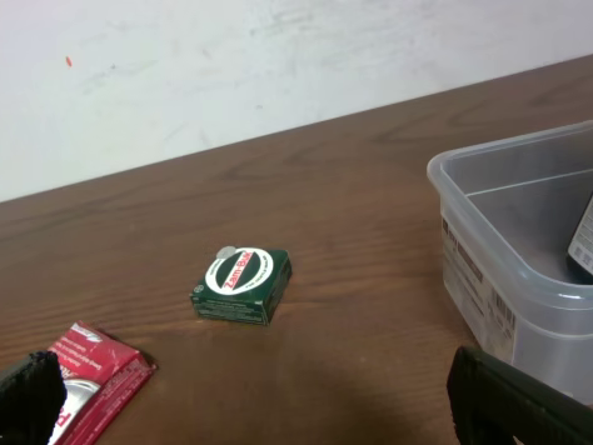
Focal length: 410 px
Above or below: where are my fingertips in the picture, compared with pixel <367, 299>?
In the picture, the fingertips are below pixel <367, 299>.
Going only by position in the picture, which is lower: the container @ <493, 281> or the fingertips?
In the picture, the fingertips appear lower than the container @ <493, 281>.
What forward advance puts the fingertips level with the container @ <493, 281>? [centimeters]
About 9.3 cm, forward only.
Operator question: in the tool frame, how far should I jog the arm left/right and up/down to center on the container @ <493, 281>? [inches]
Move the gripper 4.8 in to the right and 1.5 in down.
